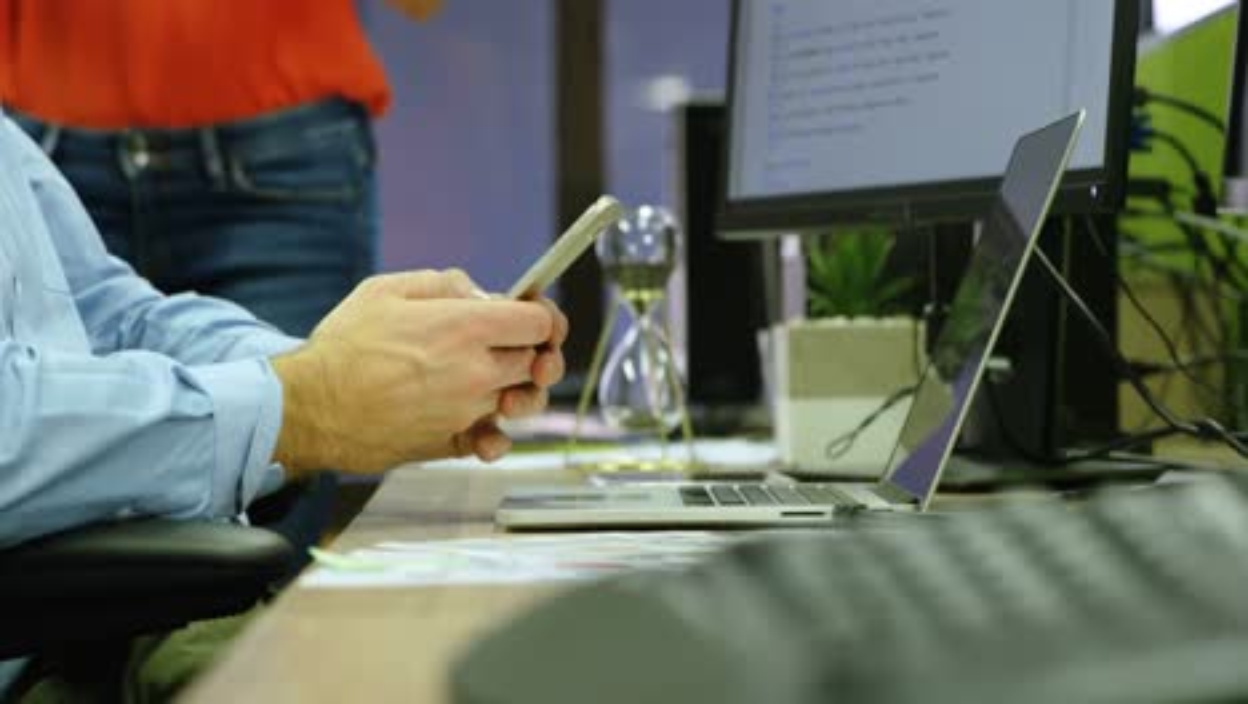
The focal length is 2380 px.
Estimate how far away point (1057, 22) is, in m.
1.35
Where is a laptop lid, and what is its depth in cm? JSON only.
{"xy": [980, 313], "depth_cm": 118.4}
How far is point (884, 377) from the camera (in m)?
1.54
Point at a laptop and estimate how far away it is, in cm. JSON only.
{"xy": [916, 430], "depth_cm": 122.4}
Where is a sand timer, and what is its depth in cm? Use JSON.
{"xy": [644, 337], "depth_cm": 165.5}
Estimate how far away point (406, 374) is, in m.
1.22
